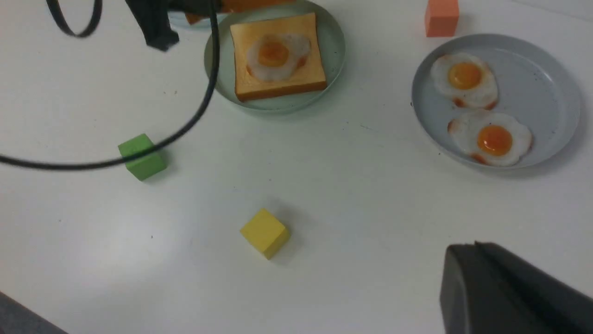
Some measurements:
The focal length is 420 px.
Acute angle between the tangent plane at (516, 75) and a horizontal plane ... 1°
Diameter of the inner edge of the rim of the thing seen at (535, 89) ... 0.172 m
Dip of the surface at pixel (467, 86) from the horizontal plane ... 13°
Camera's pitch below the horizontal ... 64°
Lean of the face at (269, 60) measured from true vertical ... 87°
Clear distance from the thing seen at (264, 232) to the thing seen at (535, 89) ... 0.204 m
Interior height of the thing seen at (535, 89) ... 0.014 m
